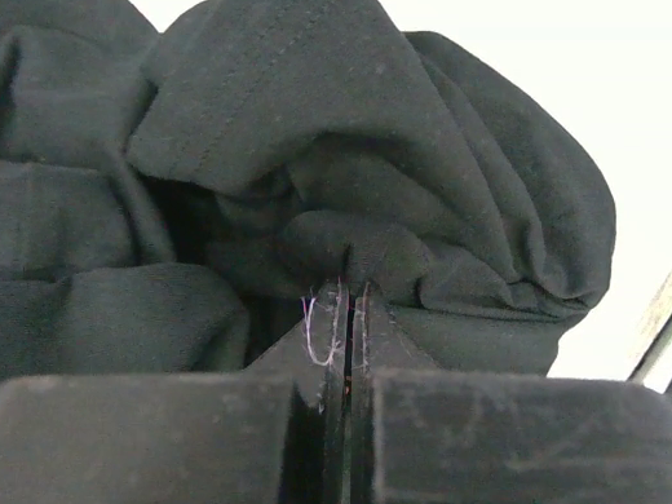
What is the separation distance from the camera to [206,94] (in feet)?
0.431

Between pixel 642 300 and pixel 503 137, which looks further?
pixel 642 300

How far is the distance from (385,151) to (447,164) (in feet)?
0.057

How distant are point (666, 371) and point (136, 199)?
0.793 feet

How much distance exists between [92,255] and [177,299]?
2.9cm

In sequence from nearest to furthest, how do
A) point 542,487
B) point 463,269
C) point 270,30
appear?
point 542,487
point 270,30
point 463,269

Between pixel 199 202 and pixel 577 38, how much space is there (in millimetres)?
181

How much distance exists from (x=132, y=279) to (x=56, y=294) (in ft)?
0.057

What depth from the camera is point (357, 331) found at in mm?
104

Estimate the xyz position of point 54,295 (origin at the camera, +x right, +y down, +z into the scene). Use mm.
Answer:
(-68, 10, 125)

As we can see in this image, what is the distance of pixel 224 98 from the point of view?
0.427 ft

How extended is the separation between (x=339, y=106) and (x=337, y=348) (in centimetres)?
6.4

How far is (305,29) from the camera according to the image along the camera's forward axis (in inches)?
4.83

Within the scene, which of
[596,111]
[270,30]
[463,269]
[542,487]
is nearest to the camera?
[542,487]

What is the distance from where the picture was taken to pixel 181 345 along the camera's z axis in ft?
0.420

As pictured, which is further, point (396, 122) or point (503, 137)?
point (503, 137)

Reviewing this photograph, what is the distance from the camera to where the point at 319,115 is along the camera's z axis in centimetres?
12.9

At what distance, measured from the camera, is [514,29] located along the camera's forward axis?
0.223 m

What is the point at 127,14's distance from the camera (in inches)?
8.17

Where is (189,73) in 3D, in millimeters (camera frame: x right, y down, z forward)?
(-38, -47, 132)

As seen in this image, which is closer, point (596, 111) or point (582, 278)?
point (582, 278)

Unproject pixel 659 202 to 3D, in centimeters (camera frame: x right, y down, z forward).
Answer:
(14.8, -2.3, 22.3)

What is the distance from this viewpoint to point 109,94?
17.4cm
